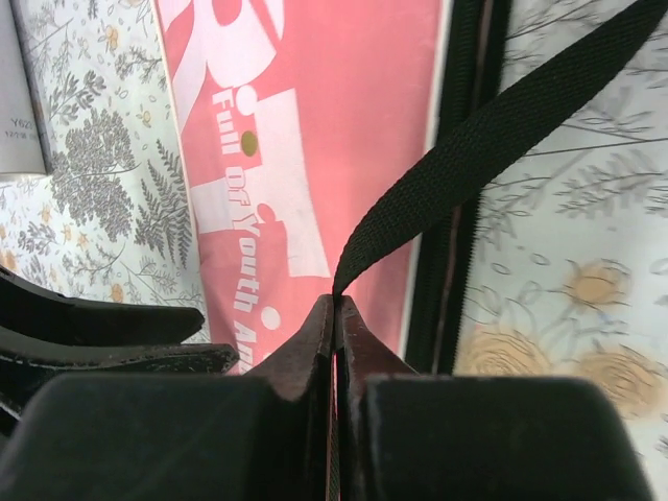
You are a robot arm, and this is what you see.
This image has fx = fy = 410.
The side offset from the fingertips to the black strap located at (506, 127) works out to 0.055 m to the right.
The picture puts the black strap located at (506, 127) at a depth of 0.127 m.
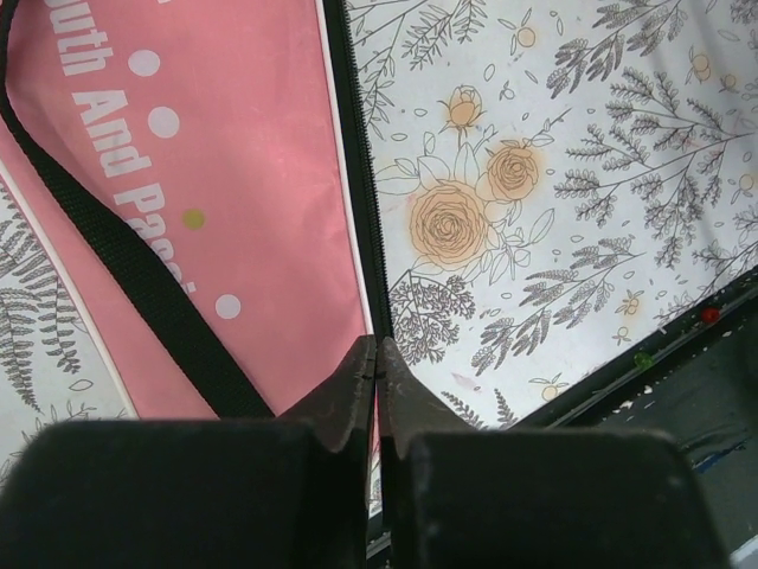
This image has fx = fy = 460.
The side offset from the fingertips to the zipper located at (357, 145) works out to 0.009 m to the left.
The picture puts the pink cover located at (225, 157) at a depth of 0.189 m.
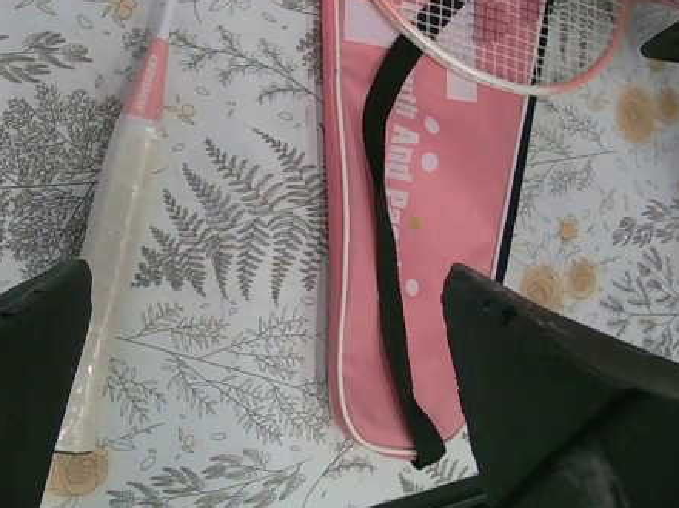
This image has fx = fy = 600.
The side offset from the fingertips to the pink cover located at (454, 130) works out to 0.119 m to the right.
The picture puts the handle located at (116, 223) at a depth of 0.292 m.
